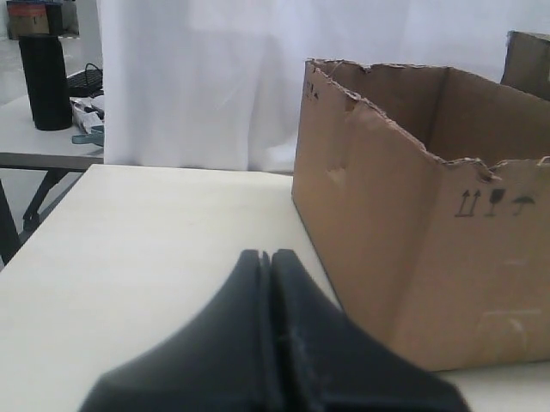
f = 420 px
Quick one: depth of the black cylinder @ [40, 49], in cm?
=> approximately 78.1 cm
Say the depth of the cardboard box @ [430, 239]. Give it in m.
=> approximately 0.290 m
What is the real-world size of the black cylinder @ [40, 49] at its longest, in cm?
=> approximately 18.1 cm
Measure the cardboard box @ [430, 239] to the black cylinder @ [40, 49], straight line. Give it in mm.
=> approximately 780 mm
